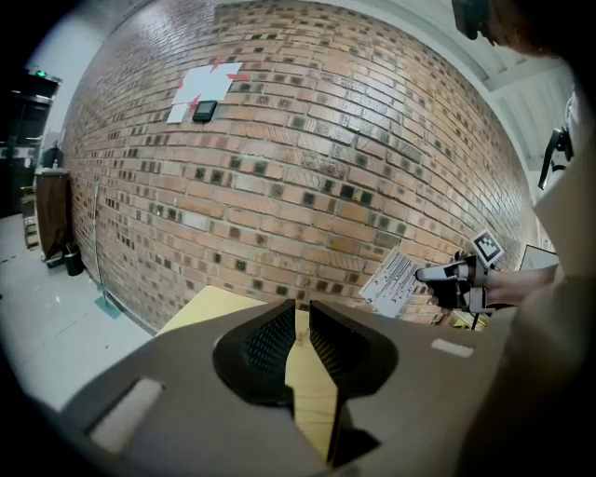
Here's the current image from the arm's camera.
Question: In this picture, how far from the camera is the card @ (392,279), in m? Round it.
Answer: 0.26 m

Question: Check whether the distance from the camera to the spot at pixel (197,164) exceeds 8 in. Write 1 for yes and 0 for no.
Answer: 1

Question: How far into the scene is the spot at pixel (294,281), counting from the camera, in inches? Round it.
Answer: 21 in

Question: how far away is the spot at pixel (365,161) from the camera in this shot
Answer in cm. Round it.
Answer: 43 cm

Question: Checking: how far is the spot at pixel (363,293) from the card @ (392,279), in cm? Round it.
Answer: 7 cm

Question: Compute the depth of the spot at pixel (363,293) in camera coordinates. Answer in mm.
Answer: 277 mm

